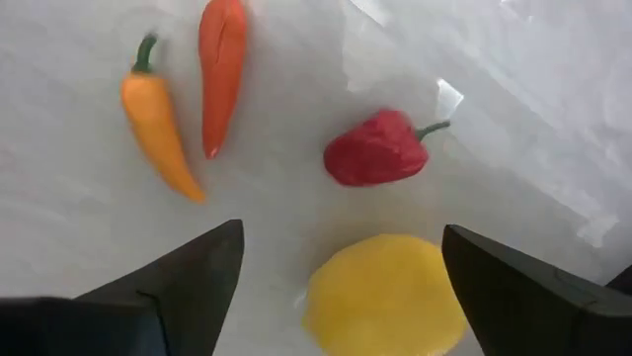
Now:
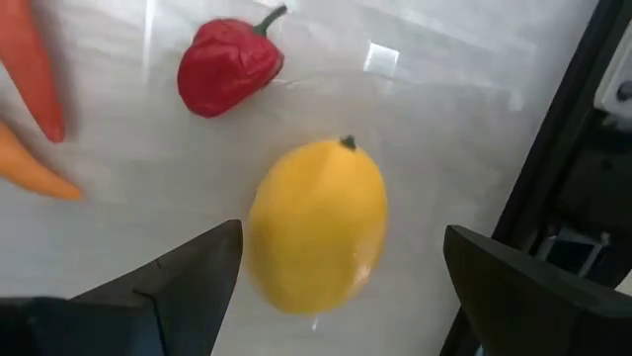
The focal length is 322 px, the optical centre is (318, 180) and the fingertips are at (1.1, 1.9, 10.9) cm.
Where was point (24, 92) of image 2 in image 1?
[205, 113]
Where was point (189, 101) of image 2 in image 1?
[333, 167]
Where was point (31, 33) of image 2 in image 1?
[236, 70]
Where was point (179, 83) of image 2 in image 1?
[329, 150]
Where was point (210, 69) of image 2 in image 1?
[369, 154]
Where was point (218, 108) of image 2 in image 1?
[355, 181]
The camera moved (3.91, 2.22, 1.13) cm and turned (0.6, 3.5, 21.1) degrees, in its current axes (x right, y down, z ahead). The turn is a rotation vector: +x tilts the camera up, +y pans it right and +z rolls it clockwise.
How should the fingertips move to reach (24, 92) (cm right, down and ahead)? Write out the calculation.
Match in image 1: (205, 113)
Lens distortion: small
Corrected for the turn = (205, 113) rotated by (-0.6, -3.5, -21.1) degrees = (166, 165)
Shift in x = 166 - 24 = 142 px
Pixels from centre = 166 - 318 = -152 px
Depth = (focal length × move right - pixels from centre × move ahead) / shift = (322 × 3.91 - (-152) × 1.13) / 142 = (1259.02 - (-171.76)) / 142 = 1430.78 / 142 = 10.1 cm
Right of the camera ≈ -9.4 cm
Down from the camera ≈ -2.8 cm
From the fingertips = (right, down, depth) - fingertips = (-9.4, -2.8, 10.1) - (1.1, 1.9, 10.9) = (-10.5, -4.7, -0.8) cm
Is that point where the fingertips would close? no
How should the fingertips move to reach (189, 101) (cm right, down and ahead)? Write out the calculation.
Match in image 1: (333, 167)
Lens distortion: small
Corrected for the turn = (333, 167) rotated by (-0.6, -3.5, -21.1) degrees = (309, 169)
Shift in x = 309 - 189 = 120 px
Pixels from centre = 309 - 318 = -9 px
Depth = (focal length × move right - pixels from centre × move ahead) / shift = (322 × 3.91 - (-9) × 1.13) / 120 = (1259.02 - (-10.17)) / 120 = 1269.19 / 120 = 10.6 cm
Right of the camera = (x - centre x) × depth / focal length = (189 - 318) × 10.6 / 322 = -4.2 cm
Down from the camera = (y - centre y) × depth / focal length = (101 - 180) × 10.6 / 322 = -2.6 cm
From the fingertips = (right, down, depth) - fingertips = (-4.2, -2.6, 10.6) - (1.1, 1.9, 10.9) = (-5.3, -4.5, -0.3) cm
Is that point where the fingertips would close? no
